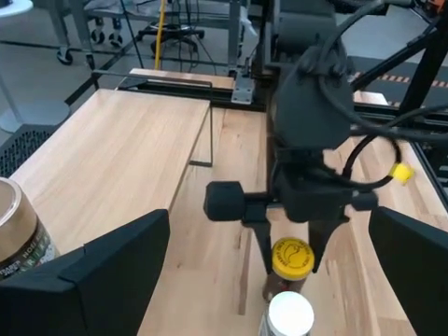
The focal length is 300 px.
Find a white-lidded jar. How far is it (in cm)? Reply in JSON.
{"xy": [289, 317], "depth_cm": 29.4}
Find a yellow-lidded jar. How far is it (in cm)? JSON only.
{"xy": [293, 257], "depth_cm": 33.5}
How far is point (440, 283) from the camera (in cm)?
7.4
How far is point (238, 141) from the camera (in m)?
0.69
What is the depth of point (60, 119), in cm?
194.1
